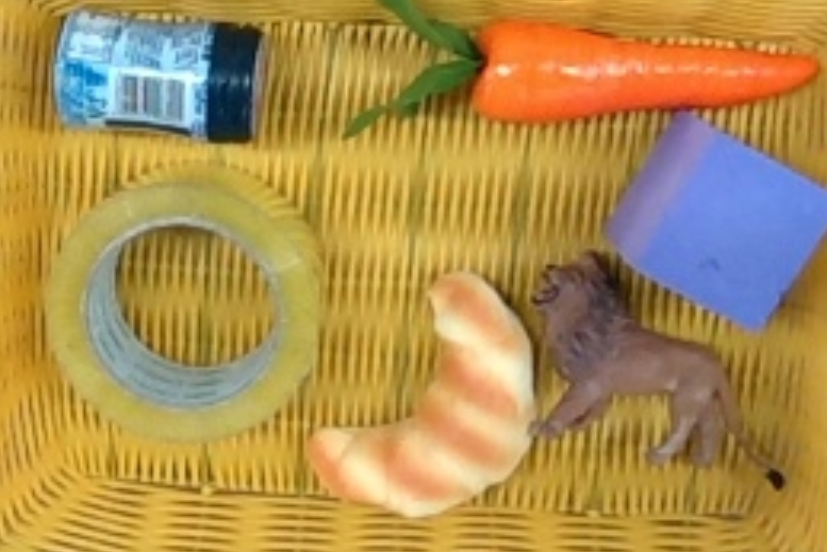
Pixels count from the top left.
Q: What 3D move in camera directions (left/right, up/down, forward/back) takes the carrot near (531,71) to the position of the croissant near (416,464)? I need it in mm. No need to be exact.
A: 43 mm to the left; 162 mm down; 44 mm forward
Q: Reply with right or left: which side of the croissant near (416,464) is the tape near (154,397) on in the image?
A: left
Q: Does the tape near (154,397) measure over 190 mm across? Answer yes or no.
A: no
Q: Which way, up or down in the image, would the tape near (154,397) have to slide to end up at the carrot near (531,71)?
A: up
